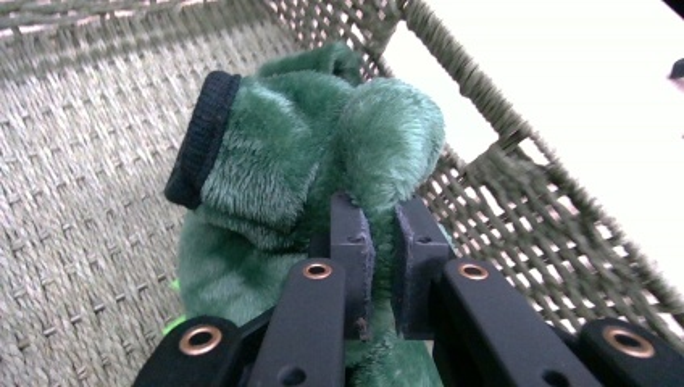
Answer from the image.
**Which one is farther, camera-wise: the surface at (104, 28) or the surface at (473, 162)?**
surface at (104, 28)

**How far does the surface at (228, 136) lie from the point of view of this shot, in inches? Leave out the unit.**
4.6

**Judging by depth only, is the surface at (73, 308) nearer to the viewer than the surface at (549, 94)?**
yes

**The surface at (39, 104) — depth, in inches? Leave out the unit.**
8.6

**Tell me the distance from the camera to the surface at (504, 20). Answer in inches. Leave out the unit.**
15.0

